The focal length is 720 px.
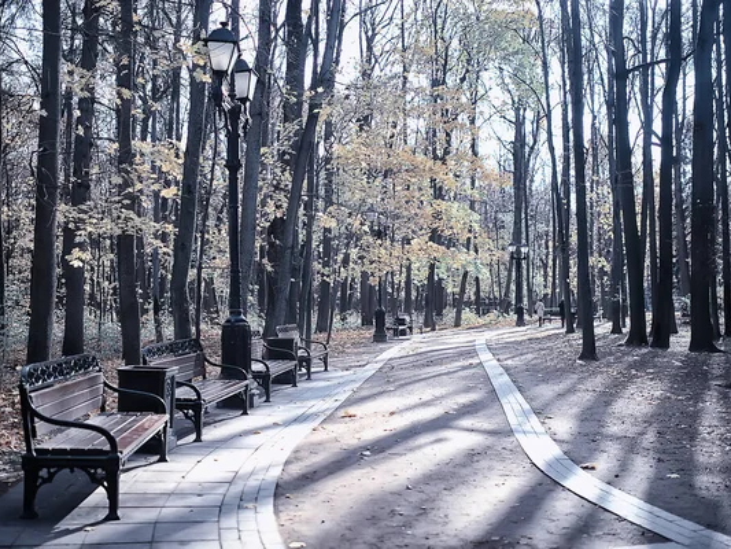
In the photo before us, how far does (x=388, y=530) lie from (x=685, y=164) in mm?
31243

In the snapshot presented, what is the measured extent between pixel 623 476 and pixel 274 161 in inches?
575

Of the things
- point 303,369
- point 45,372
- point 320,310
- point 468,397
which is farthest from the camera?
point 320,310

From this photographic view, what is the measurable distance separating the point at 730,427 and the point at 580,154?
10.5 m

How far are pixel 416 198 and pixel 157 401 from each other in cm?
1794

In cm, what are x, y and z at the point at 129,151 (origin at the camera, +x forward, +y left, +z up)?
(1284, 419, 218)

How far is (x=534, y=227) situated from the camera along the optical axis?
61210mm

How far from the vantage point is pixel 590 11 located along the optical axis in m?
23.2

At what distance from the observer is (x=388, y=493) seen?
578cm

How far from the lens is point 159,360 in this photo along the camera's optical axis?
794 cm

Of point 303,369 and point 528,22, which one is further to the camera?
point 528,22

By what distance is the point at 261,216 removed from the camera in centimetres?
2226

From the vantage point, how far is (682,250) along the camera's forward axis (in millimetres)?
29604

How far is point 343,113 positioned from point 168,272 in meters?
17.8

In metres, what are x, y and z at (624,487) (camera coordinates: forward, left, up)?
(5.92, -2.12, -1.75)

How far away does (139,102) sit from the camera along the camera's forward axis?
1001 inches

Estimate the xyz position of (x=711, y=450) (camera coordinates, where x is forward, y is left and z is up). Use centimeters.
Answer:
(718, -344, -175)

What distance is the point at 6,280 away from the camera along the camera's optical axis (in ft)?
59.8

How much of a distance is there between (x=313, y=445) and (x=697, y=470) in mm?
3729

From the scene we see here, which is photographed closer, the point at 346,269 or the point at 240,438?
the point at 240,438

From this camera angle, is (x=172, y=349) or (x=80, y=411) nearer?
(x=80, y=411)

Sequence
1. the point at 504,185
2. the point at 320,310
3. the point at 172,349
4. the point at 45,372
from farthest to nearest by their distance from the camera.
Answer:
1. the point at 320,310
2. the point at 504,185
3. the point at 172,349
4. the point at 45,372

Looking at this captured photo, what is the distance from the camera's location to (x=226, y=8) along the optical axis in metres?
14.7
